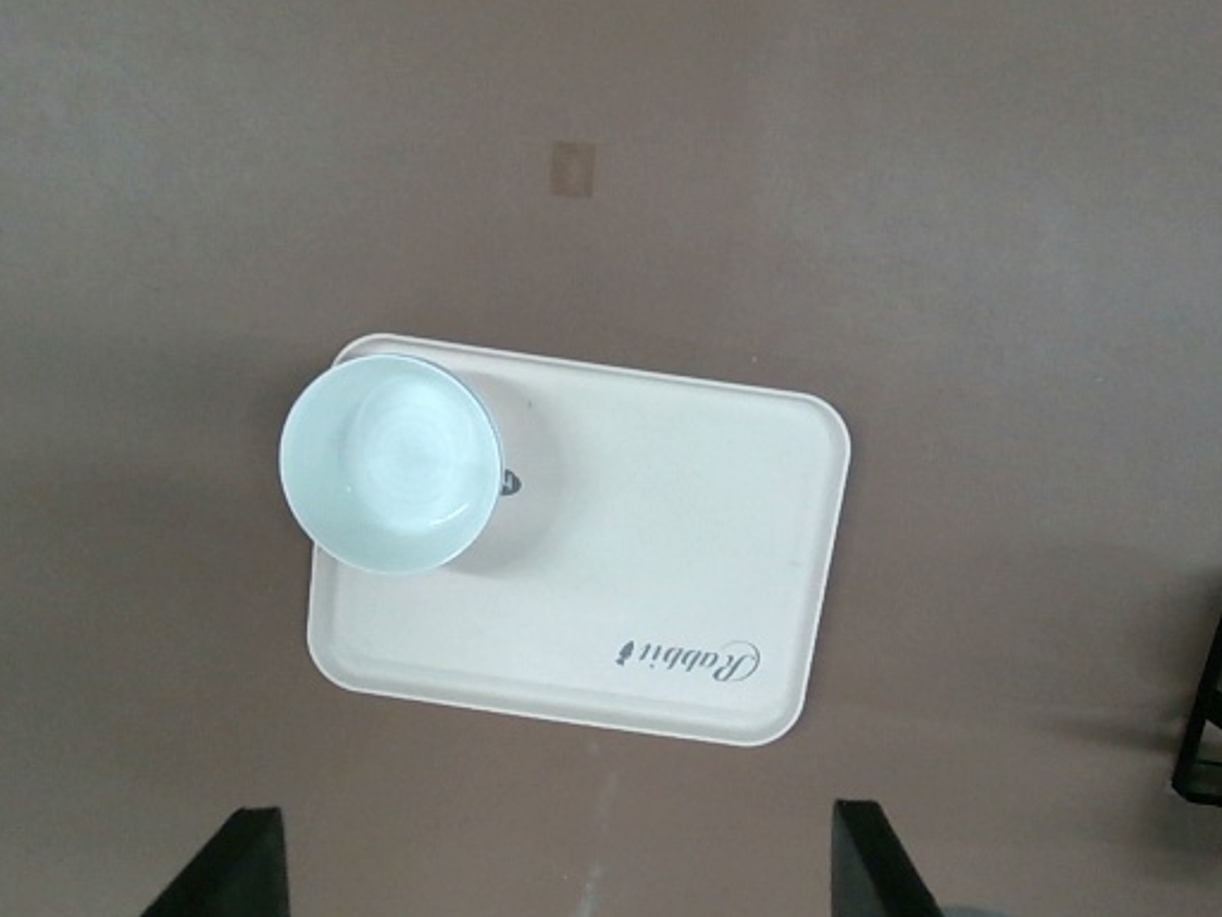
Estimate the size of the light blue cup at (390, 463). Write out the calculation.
True span ≈ 12.2 cm
Endpoints: (311, 384), (471, 544)
Span in pixels = √((471 - 311)² + (544 - 384)²) = 226 px
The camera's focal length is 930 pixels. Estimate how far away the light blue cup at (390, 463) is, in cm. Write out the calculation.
Distance = focal length · true span / span in pixels = 930 · 12.2 / 226 = 50.2 cm
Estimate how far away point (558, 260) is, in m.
0.533
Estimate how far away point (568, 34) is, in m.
0.511
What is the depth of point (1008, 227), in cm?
52.4
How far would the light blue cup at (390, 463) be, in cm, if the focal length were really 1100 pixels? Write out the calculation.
Distance = focal length · true span / span in pixels = 1100 · 12.2 / 226 = 59.4 cm
